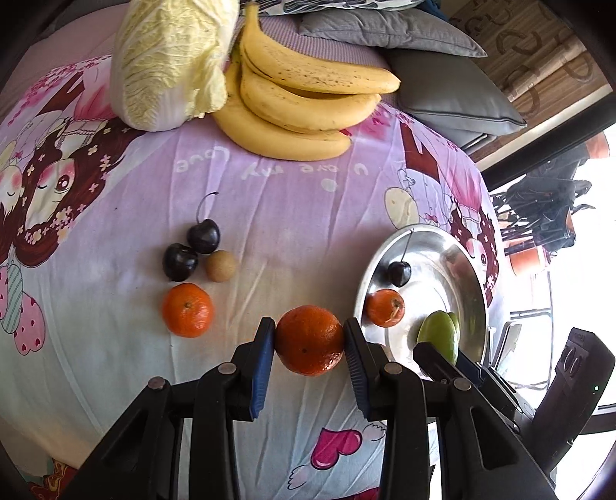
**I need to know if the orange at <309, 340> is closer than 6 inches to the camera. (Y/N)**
Y

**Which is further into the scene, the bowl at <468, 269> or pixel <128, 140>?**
bowl at <468, 269>

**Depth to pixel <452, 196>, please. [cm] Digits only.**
34

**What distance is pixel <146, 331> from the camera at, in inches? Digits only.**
6

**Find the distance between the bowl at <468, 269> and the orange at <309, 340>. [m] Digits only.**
0.28

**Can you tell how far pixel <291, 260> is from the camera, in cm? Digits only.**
21

